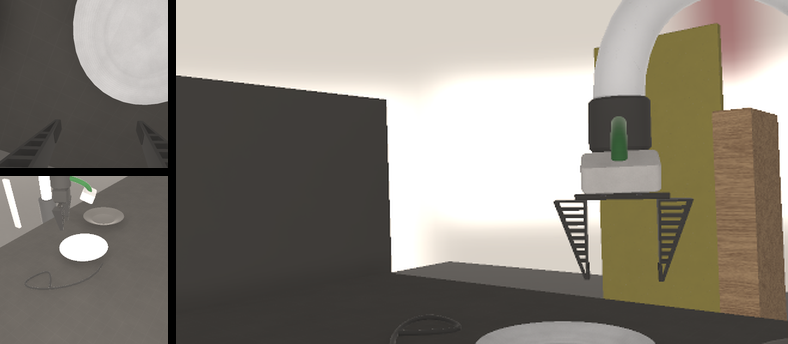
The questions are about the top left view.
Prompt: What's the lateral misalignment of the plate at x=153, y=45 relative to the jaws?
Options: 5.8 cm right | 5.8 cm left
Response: 5.8 cm right

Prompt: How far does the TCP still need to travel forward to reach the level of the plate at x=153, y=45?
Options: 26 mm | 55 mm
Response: 55 mm

